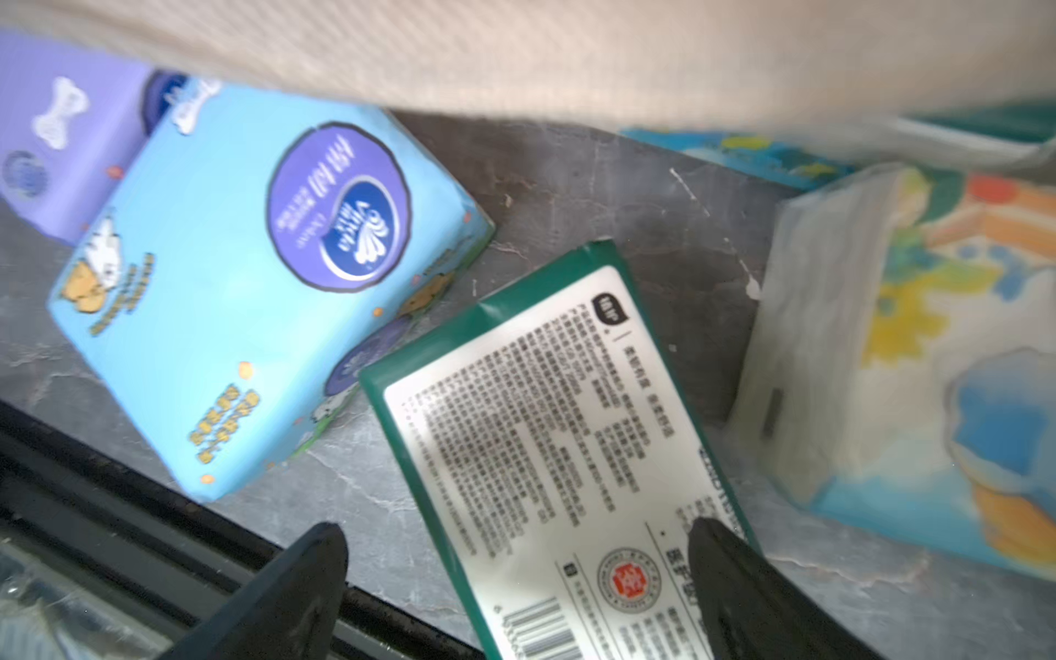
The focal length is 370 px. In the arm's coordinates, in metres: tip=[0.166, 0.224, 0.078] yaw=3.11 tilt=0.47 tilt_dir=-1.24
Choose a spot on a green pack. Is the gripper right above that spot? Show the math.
Green pack: pixel (555, 459)
Going straight down, the gripper lands at: (525, 520)
Gap right in the image: about 0.008 m
Gap up in the image: about 0.016 m
Image right, in the arm's axes = (cos(yaw), sin(yaw)) = (cos(3.11), sin(3.11)) = (-1.000, 0.032)
Image up, in the arm's axes = (-sin(yaw), cos(yaw)) = (-0.032, -1.000)
Move = gap right * image right + gap up * image up = 0.008 * (-1.000, 0.032) + 0.016 * (-0.032, -1.000) = (-0.009, -0.016) m
Goal = tip + move = (0.166, 0.224) + (-0.009, -0.016) = (0.157, 0.208) m
Length of the move = sqrt((-0.009)^2 + (-0.016)^2) = 0.018 m
Lined up (within 0.02 m)? 0.018 < 0.02, so yes
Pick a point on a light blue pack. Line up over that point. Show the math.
Light blue pack: pixel (284, 230)
Going straight down, the gripper lands at: (525, 520)
Gap right in the image: about -0.076 m
Gap up in the image: about 0.078 m
Image right, in the arm's axes = (cos(yaw), sin(yaw)) = (cos(3.11), sin(3.11)) = (-1.000, 0.032)
Image up, in the arm's axes = (-sin(yaw), cos(yaw)) = (-0.032, -1.000)
Move = gap right * image right + gap up * image up = -0.076 * (-1.000, 0.032) + 0.078 * (-0.032, -1.000) = (0.074, -0.080) m
Goal = tip + move = (0.166, 0.224) + (0.074, -0.080) = (0.240, 0.144) m
Length of the move = sqrt(0.074^2 + (-0.080)^2) = 0.109 m
Already lined up (within 0.02 m)? 0.109 >= 0.02, so no
